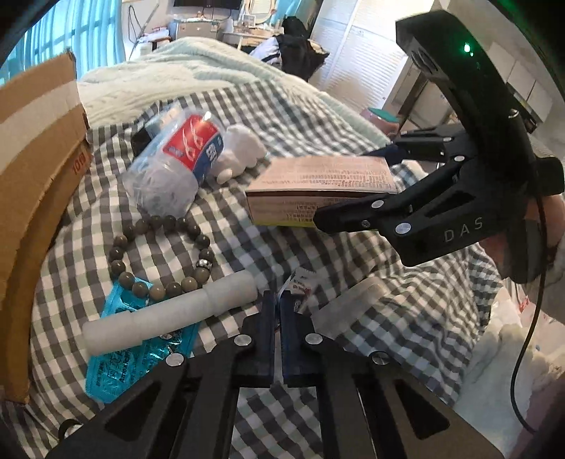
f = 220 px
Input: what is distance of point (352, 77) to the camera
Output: 70.4 inches.
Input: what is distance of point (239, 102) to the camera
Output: 11.1 inches.
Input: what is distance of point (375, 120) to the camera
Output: 45.6 inches.
